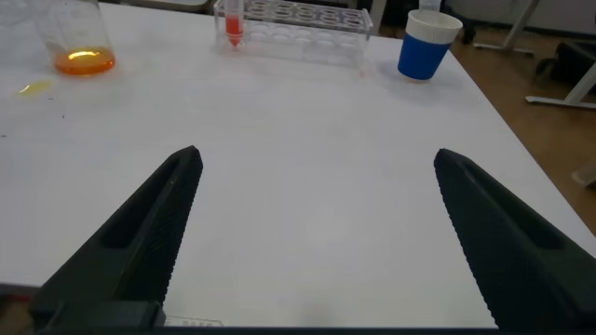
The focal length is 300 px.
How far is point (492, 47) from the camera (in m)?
2.696
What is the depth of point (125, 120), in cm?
35.2
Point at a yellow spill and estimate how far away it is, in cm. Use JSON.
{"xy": [35, 87], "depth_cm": 38.1}
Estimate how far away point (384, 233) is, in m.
0.274
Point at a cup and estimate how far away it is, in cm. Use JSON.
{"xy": [433, 27], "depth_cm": 42.0}
